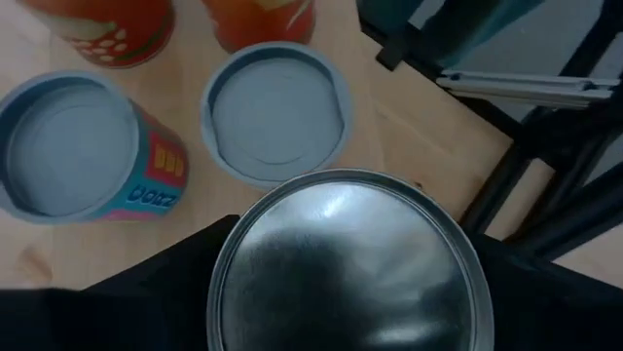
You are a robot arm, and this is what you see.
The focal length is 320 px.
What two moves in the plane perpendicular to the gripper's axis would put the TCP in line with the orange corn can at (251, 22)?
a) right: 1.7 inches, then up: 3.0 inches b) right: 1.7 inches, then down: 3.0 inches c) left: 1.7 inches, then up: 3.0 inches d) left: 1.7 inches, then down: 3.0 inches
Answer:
c
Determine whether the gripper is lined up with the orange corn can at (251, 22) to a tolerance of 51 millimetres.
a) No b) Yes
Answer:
a
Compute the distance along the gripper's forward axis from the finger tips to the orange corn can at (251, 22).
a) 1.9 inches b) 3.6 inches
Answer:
b
